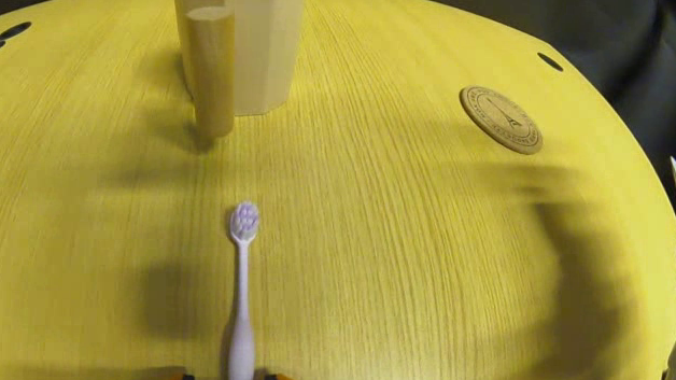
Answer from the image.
Q: Which has the larger distance to the camera, the spot at pixel <275, 353> or the spot at pixel <44, 124>?
A: The spot at pixel <44, 124>
Q: what is distance of the spot at pixel <298, 134> to the camera
In millimeters, please.
A: 219 mm
Q: What's the camera's distance to the spot at pixel <272, 217>, in millimeters?
A: 177 mm
Q: please estimate depth for the spot at pixel <28, 123>
In millimeters, please.
A: 174 mm
Q: What's the length of the vector from the spot at pixel <151, 186> to the spot at pixel <298, 134>, in millimeters?
A: 99 mm
Q: camera to the spot at pixel <157, 367> distance pls
In millimeters, please.
A: 115 mm
